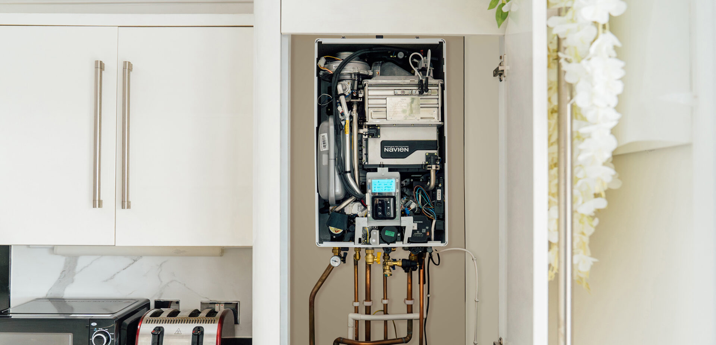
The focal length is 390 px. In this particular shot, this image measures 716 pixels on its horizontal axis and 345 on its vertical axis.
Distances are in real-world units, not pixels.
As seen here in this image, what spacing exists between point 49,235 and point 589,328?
1.47 m

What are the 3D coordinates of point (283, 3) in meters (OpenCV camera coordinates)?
(-0.17, -0.40, 0.92)

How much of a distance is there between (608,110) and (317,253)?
1.27 m

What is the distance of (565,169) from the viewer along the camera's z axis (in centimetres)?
67

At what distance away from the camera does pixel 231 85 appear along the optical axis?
47.5 inches

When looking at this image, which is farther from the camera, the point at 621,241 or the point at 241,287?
the point at 241,287

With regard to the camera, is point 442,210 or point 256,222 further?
point 442,210

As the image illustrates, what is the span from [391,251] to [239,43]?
89 centimetres

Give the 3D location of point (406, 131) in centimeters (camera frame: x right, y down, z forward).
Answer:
(16, -14, 132)

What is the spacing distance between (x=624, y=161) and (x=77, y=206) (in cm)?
142

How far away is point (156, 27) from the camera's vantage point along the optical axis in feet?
3.99

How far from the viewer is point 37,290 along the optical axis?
1.56 m

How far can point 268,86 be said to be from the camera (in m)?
0.91

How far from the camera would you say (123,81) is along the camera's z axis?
1.19 metres

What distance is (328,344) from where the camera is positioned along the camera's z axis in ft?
5.42

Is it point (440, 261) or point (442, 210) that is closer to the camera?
point (442, 210)

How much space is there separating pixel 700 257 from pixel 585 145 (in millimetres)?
222

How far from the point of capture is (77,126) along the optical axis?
1205 mm

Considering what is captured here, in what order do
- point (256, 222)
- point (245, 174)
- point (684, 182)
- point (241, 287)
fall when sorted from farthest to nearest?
point (241, 287) → point (245, 174) → point (256, 222) → point (684, 182)

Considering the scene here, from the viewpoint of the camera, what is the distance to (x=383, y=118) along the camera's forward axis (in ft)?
4.22

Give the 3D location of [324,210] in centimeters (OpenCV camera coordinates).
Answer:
(-12, 13, 137)

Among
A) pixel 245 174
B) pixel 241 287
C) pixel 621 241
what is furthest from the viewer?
pixel 241 287

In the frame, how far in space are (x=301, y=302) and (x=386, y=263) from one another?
43 centimetres
